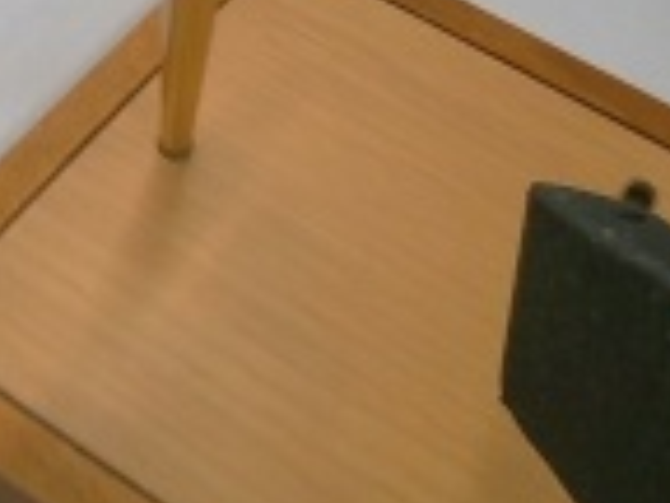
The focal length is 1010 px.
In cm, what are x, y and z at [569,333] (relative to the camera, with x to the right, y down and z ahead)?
(2.2, 0.8, 10.3)

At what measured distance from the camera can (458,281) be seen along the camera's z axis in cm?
15.9

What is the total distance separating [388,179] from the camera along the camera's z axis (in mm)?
167

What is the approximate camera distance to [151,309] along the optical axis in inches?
5.71

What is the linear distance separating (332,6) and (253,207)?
0.047m

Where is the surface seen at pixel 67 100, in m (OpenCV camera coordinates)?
(-0.045, -0.025, 0.163)

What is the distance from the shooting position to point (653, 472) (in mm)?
90

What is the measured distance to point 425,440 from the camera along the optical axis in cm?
14.3

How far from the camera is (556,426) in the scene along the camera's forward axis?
105 millimetres

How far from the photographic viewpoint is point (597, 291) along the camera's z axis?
9.9cm

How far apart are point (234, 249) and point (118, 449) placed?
37 millimetres

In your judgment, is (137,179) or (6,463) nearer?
(6,463)

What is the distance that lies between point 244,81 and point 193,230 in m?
0.032

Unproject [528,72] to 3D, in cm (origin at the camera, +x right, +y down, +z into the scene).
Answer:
(3.3, -3.1, 18.6)

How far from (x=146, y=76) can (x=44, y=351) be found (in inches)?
2.16

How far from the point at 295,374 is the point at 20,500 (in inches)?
1.66

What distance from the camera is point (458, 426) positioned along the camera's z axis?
0.146 m

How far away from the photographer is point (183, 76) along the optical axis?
0.150 metres
